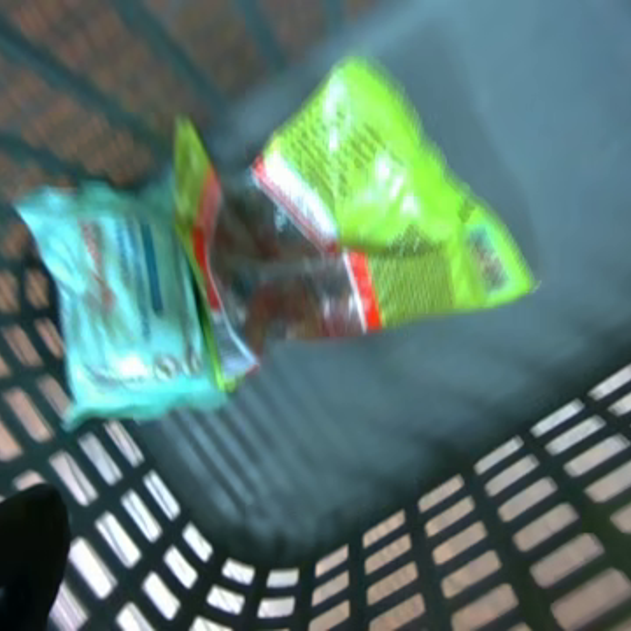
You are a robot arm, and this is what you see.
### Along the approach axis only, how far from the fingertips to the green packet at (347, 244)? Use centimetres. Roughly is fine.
20 centimetres.

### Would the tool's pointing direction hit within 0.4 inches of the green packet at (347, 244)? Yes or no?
No.

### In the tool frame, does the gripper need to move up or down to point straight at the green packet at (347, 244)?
Down.

